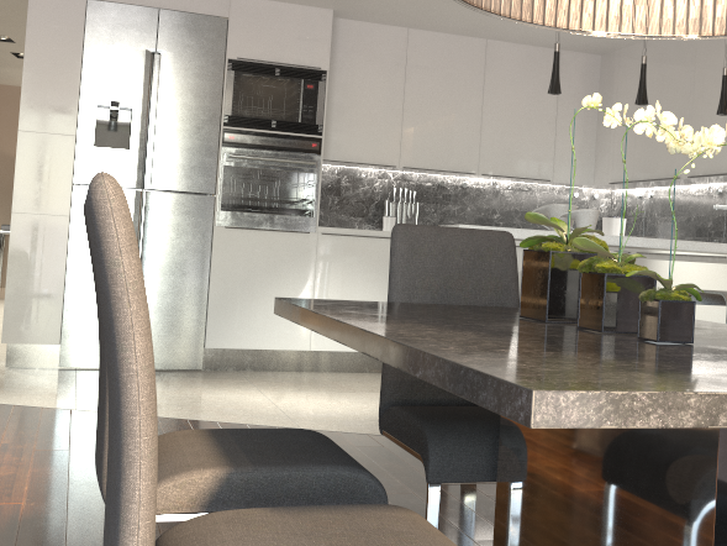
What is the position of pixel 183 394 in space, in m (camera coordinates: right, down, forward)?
(-0.99, 0.67, 6.31)

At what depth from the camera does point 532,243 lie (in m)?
2.29

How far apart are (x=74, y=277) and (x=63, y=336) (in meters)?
0.38

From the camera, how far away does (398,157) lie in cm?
794

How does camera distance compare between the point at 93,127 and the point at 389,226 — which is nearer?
the point at 93,127

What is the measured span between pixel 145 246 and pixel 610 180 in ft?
11.1

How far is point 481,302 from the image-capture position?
10.0ft

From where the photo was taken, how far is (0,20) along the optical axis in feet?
29.9

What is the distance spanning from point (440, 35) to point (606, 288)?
6.23 metres

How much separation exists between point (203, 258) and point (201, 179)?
0.52 m

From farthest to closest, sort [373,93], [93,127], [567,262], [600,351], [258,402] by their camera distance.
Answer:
[373,93]
[93,127]
[258,402]
[567,262]
[600,351]

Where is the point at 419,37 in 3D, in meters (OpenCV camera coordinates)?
(0.41, -1.73, 7.94)

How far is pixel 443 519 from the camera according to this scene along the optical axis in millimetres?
3679

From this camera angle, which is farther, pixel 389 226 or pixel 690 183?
pixel 389 226

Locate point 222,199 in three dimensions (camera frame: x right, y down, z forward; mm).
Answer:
(-919, -492, 7411)

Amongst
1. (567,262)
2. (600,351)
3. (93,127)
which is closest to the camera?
(600,351)

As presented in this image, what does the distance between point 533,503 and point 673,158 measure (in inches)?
210

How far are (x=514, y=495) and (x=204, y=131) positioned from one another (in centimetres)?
539

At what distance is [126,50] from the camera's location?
7214 mm

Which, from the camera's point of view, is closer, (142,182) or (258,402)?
(258,402)

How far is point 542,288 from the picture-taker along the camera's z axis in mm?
2254

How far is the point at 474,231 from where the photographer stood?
310 cm

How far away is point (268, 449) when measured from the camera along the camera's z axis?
2193 mm
